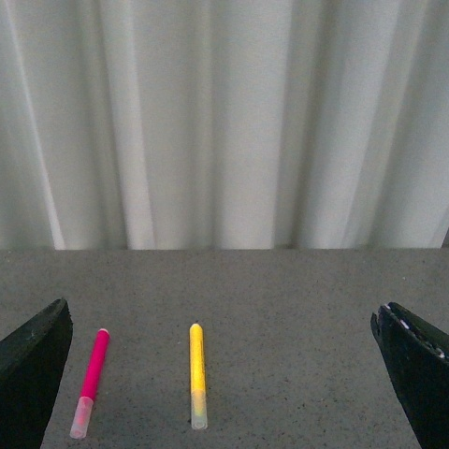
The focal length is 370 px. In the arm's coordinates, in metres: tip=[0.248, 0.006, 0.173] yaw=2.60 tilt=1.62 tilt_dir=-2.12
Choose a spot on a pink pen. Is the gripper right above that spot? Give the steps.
Pink pen: at (103, 337)
Going straight down, the gripper lands: below the image
Offset right in the image ≈ -0.117 m
Offset up in the image ≈ 0.263 m
Image right, in the arm's axes = (cos(yaw), sin(yaw)) = (cos(2.60), sin(2.60)) = (-0.857, 0.516)
Image up, in the arm's axes = (-sin(yaw), cos(yaw)) = (-0.516, -0.857)
Move = offset right × image right + offset up × image up = -0.117 × (-0.857, 0.516) + 0.263 × (-0.516, -0.857) = (-0.035, -0.286) m
Goal = tip + move = (0.248, 0.006) + (-0.035, -0.286) = (0.213, -0.280) m
Length of the move = √((-0.035)² + (-0.286)²) = 0.288 m
Lined up (within 0.02 m)? 0.288 ≥ 0.02, so no
